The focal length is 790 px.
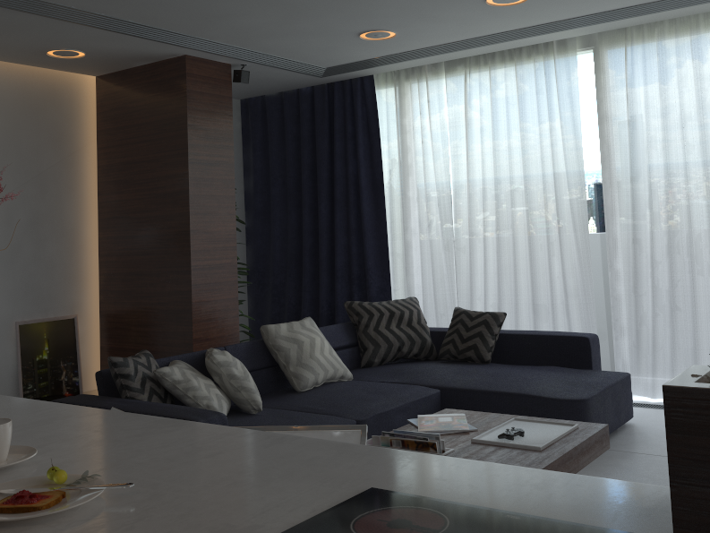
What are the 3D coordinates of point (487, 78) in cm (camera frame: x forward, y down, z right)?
(607, -147, 104)

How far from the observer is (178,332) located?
18.8ft

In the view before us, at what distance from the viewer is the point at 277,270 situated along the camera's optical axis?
7313mm

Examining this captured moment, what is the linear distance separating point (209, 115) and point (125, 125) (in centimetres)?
72

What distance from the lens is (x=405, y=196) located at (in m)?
6.51

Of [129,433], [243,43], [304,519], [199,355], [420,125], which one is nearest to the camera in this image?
[304,519]

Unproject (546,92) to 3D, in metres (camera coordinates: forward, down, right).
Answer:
(5.72, -1.28, 1.42)

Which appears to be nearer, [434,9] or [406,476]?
[406,476]

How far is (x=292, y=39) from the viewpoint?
5.27 metres

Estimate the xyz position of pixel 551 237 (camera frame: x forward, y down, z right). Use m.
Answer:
(5.82, -0.21, 1.45)

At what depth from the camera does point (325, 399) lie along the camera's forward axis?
14.6 ft

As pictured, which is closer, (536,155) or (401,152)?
(536,155)

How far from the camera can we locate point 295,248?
7189 millimetres

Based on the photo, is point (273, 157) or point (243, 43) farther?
point (273, 157)

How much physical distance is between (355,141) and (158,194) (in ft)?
6.02

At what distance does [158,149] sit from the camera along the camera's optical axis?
5787mm

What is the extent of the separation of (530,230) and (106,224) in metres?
3.24

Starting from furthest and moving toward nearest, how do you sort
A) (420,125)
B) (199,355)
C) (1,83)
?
(420,125) > (1,83) > (199,355)

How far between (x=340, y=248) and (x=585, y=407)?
3.06 metres

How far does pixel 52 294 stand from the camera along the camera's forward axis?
6.07 metres

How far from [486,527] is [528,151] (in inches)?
195

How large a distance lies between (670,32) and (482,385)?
272 centimetres

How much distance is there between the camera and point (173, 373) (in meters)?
3.90
